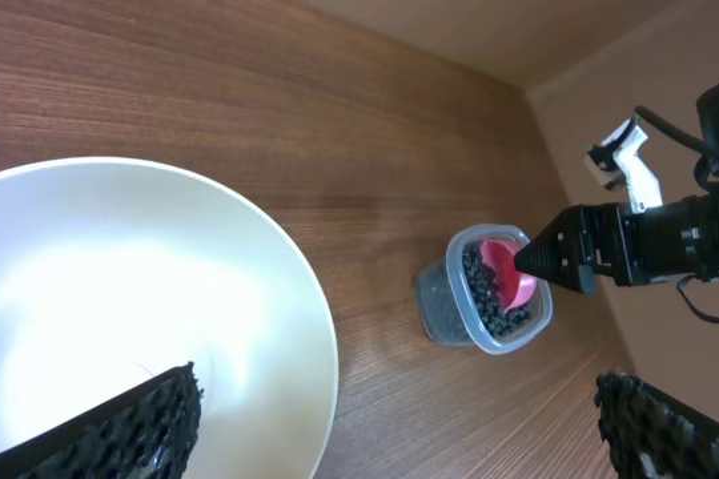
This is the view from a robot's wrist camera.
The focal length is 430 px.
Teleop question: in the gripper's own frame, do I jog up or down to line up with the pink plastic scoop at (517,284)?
Down.
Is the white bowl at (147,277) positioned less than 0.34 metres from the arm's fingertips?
Yes.
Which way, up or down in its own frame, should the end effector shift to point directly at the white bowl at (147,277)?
Down.
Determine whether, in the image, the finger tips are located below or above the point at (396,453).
Above.
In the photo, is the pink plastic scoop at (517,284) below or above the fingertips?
Above.
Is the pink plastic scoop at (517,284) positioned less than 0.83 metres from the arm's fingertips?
Yes.
